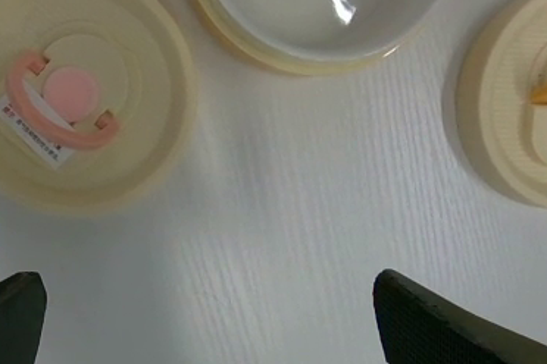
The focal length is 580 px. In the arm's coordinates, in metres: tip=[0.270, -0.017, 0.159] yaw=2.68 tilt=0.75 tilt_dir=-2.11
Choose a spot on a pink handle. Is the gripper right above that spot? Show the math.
Pink handle: at (34, 63)
Spot straight below the gripper: (186, 216)
Gap right in the picture ≈ -0.069 m
Gap up in the picture ≈ 0.073 m
Picture right, in the arm's axes = (cos(yaw), sin(yaw)) = (cos(2.68), sin(2.68)) = (-0.895, 0.445)
Picture up, in the arm's axes = (-sin(yaw), cos(yaw)) = (-0.445, -0.895)
Move = gap right · picture right + gap up · picture up = -0.069 · (-0.895, 0.445) + 0.073 · (-0.445, -0.895) = (0.029, -0.096) m
New position = tip + move = (0.270, -0.017) + (0.029, -0.096) = (0.299, -0.113) m
Distance to move = √(0.029² + (-0.096)²) = 0.100 m
Lined up (within 0.02 m)? 0.100 ≥ 0.02, so no
